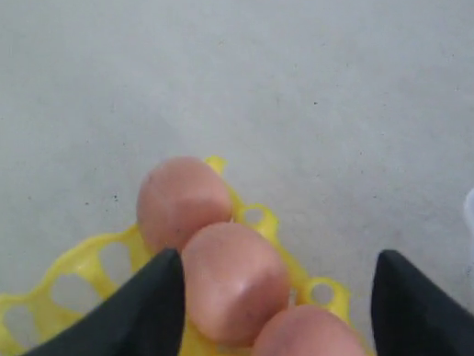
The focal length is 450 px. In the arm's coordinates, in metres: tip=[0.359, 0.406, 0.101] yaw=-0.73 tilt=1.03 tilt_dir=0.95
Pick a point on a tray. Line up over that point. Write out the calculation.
Tray: at (84, 263)
Where the gripper would land: (297, 327)
Gap right in the image: about -0.109 m
Gap up in the image: about 0.048 m
Image right, in the arm's axes = (cos(yaw), sin(yaw)) = (cos(-0.73), sin(-0.73)) = (0.745, -0.667)
Image up, in the arm's axes = (-sin(yaw), cos(yaw)) = (0.667, 0.745)
Move = gap right * image right + gap up * image up = -0.109 * (0.745, -0.667) + 0.048 * (0.667, 0.745) = (-0.049, 0.108) m
New position = tip + move = (0.359, 0.406) + (-0.049, 0.108) = (0.310, 0.514) m
Distance to move = sqrt((-0.049)^2 + 0.108^2) = 0.119 m
Lined up to begin with (within 0.02 m)? 0.119 >= 0.02, so no
